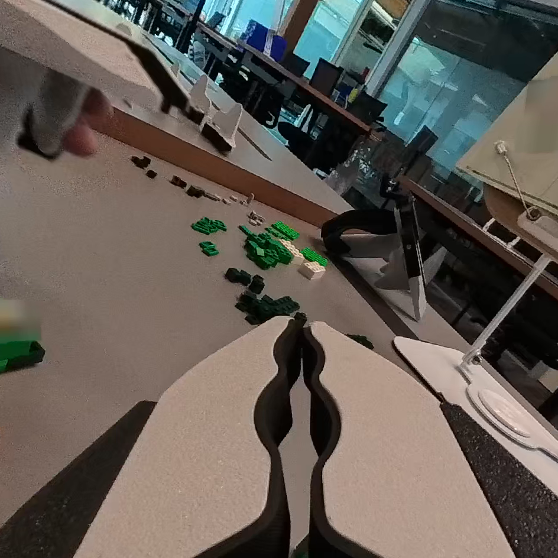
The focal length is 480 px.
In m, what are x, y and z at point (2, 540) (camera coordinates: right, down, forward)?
(-0.039, 0.038, 0.065)

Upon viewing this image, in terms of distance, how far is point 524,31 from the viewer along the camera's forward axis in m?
4.790

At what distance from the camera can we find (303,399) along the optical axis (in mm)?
291

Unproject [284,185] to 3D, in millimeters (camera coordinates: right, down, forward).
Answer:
(11, -120, 697)

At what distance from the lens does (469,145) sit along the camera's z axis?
16.509 feet

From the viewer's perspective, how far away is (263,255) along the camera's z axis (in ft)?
1.529

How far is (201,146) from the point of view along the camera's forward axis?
24.14 inches

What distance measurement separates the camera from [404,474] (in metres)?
0.074

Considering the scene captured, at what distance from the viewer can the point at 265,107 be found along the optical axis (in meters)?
4.455

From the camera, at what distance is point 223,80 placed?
16.525ft

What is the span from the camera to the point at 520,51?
4781 millimetres

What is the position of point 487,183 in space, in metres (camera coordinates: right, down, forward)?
(0.198, -0.084, 0.459)
